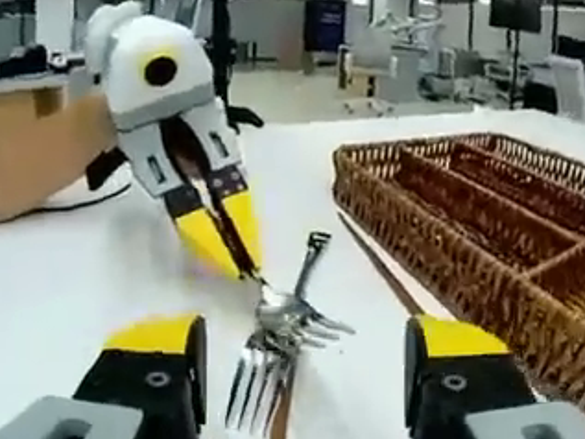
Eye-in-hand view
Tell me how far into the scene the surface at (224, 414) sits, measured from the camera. 18.5 cm
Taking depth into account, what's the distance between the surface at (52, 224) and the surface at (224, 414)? 27.5 cm
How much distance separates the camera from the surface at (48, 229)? 33.2 cm
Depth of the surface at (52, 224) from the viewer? 34.3 cm
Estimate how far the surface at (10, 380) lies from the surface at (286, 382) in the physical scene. 16.5 cm
